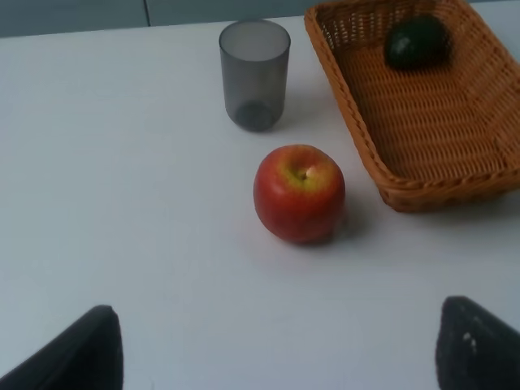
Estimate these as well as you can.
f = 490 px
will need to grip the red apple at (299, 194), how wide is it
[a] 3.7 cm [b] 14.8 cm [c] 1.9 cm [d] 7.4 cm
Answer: d
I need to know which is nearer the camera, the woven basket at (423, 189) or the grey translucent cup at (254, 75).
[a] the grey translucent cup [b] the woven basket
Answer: b
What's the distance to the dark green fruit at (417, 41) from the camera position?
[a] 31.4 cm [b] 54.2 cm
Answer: b
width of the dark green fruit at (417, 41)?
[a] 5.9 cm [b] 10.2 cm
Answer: a
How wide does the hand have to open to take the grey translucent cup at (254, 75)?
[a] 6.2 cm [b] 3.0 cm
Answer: a
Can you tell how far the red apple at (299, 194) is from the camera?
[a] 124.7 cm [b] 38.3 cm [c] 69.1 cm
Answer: b
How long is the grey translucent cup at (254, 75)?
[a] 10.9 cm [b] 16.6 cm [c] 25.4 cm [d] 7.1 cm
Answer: a
